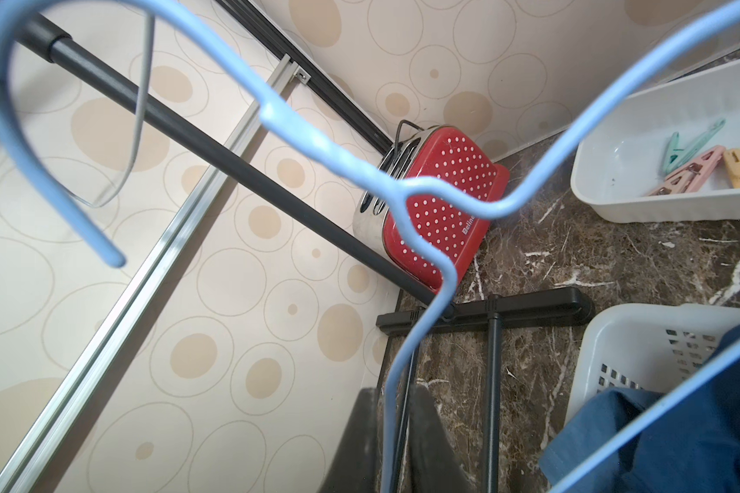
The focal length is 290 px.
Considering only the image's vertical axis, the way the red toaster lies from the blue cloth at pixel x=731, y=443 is up.
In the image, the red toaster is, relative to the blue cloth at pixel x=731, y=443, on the left.
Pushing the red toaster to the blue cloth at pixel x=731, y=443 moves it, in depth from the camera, closer
